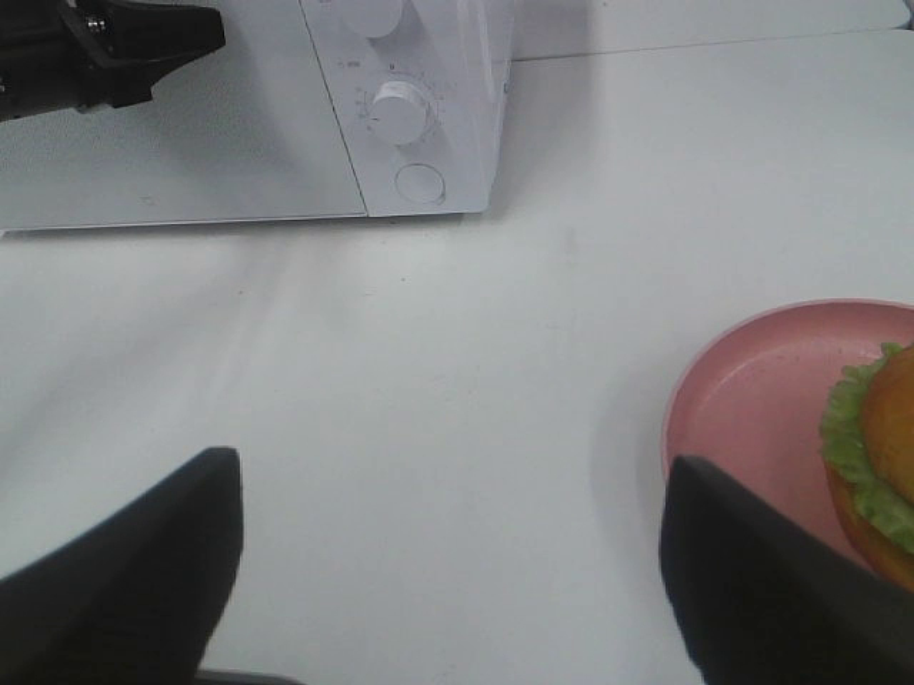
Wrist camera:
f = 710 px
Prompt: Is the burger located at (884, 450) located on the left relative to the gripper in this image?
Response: No.

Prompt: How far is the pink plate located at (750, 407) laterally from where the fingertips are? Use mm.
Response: Maybe 161 mm to the right.

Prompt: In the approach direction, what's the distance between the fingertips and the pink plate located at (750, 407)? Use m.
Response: 0.237 m from the fingertips.

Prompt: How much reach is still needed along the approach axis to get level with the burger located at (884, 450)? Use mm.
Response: The burger located at (884, 450) is 142 mm ahead.

